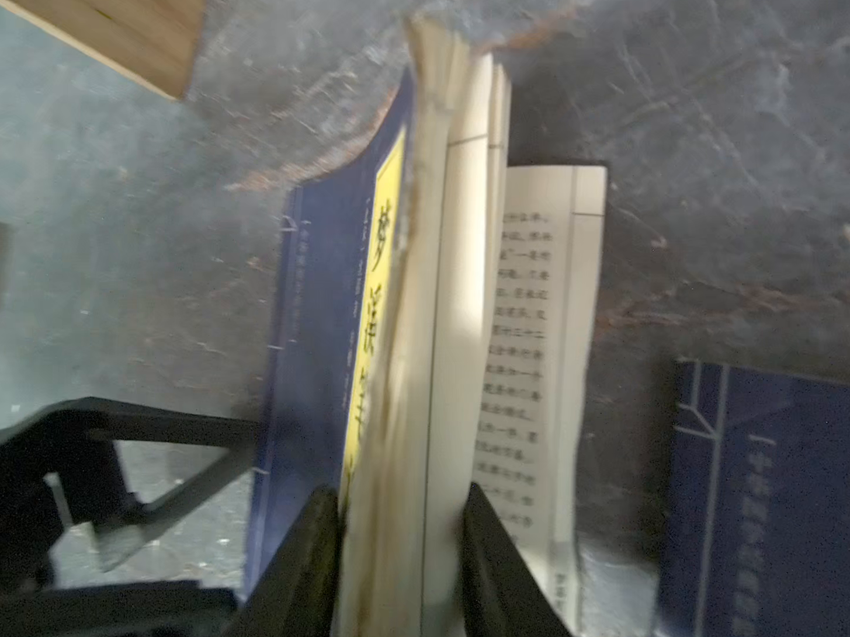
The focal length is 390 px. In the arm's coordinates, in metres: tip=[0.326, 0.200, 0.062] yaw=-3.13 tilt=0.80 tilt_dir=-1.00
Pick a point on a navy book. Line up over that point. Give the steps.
Navy book: pixel (814, 556)
Where the gripper would land: (393, 513)
Gap right in the image: about 0.086 m
Gap up in the image: about -0.007 m
Image right, in the arm's axes = (cos(yaw), sin(yaw)) = (cos(-3.13), sin(-3.13)) = (-1.000, -0.012)
Image up, in the arm's axes = (-sin(yaw), cos(yaw)) = (0.012, -1.000)
Move = gap right * image right + gap up * image up = 0.086 * (-1.000, -0.012) + (-0.007) * (0.012, -1.000) = (-0.086, 0.006) m
New position = tip + move = (0.326, 0.200) + (-0.086, 0.006) = (0.240, 0.206) m
Distance to move = sqrt((-0.086)^2 + 0.006^2) = 0.086 m
Lined up before moving (within 0.02 m)? 0.086 >= 0.02, so no
